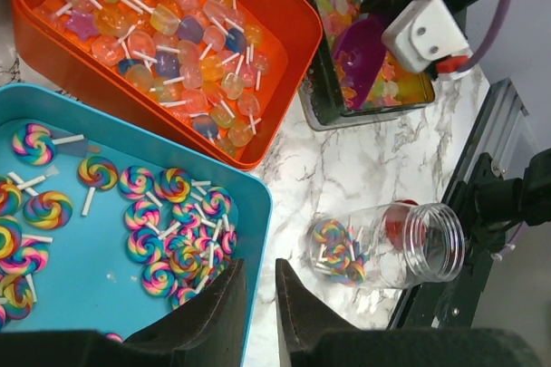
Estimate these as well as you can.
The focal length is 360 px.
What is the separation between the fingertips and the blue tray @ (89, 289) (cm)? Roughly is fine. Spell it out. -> sixteen centimetres
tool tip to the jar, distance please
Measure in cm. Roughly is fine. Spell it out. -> sixteen centimetres
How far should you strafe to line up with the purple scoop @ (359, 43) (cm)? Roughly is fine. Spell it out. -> right: ten centimetres
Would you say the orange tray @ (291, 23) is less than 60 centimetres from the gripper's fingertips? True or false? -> true
